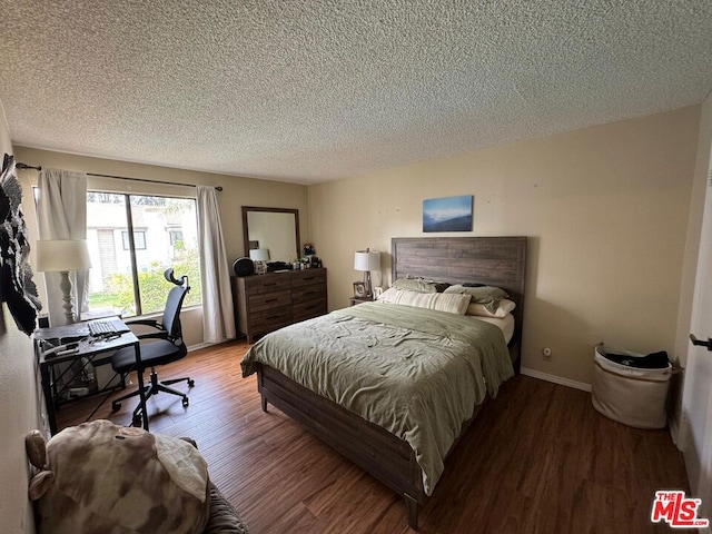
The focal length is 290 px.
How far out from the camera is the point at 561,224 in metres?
2.71

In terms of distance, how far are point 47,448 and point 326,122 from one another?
7.67 ft

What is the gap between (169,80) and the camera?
5.35 feet

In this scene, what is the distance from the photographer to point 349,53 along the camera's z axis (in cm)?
145

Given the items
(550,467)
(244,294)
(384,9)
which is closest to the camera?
(384,9)

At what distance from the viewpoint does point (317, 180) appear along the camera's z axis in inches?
185

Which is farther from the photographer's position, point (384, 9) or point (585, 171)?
point (585, 171)

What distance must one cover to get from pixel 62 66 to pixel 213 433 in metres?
2.46

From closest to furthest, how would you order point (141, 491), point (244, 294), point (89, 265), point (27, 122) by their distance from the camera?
point (141, 491)
point (27, 122)
point (89, 265)
point (244, 294)

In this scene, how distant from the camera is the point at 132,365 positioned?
231cm

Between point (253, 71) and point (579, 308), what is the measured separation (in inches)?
125

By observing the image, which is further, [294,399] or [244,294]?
[244,294]

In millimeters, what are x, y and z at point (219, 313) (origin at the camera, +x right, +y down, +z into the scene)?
(-1870, 634, 3990)

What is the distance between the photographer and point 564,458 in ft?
6.21

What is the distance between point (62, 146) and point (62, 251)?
1104mm

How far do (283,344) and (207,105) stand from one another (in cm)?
176

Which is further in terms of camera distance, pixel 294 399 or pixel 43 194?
pixel 43 194

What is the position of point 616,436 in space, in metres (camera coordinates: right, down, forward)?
(1.86, 1.21, 2.08)

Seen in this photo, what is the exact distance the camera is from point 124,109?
1.97m

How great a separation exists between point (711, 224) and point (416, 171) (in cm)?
256

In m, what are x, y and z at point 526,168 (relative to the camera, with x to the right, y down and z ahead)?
(1.68, -0.97, 2.87)

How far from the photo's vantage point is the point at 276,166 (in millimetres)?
3643

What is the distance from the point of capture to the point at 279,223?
15.5 ft
